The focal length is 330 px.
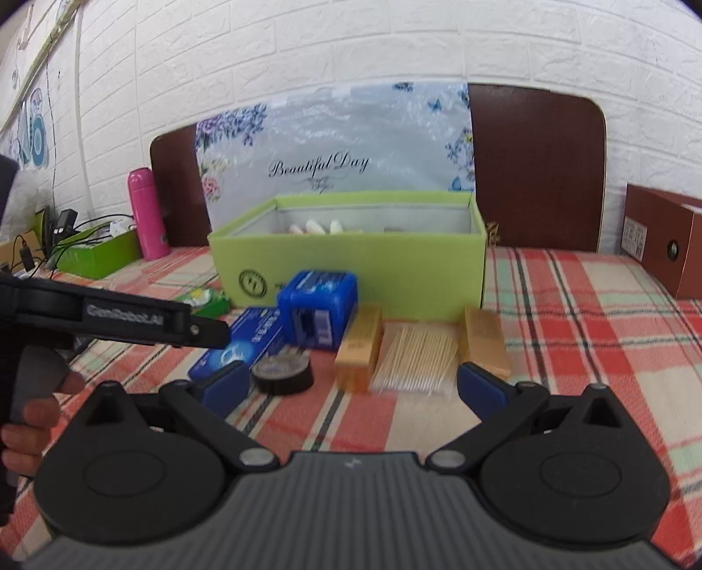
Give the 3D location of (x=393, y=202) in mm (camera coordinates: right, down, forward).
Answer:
(53, -107, 411)

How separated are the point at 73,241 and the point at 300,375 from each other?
0.813 meters

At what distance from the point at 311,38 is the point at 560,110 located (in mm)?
400

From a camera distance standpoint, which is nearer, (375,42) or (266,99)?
(375,42)

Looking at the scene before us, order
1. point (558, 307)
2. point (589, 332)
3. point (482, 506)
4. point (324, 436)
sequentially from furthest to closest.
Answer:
point (558, 307), point (589, 332), point (324, 436), point (482, 506)

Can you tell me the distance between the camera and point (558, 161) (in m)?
0.375

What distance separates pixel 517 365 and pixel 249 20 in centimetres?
65.5

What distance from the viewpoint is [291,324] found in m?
0.274

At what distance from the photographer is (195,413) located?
0.229ft

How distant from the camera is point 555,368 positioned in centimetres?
22.1

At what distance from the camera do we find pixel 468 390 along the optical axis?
0.380ft

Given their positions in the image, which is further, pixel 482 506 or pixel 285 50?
pixel 285 50

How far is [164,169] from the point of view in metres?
0.588

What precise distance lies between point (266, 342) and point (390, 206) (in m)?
0.244

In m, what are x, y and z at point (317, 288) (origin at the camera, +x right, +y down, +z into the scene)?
(-0.029, 0.003, 0.267)

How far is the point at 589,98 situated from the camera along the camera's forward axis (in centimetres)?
31.9

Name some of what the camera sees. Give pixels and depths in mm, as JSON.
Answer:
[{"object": "cotton swabs", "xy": [415, 358], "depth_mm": 252}, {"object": "bench", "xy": [570, 332], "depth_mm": 255}]

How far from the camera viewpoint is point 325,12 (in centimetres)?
39.0
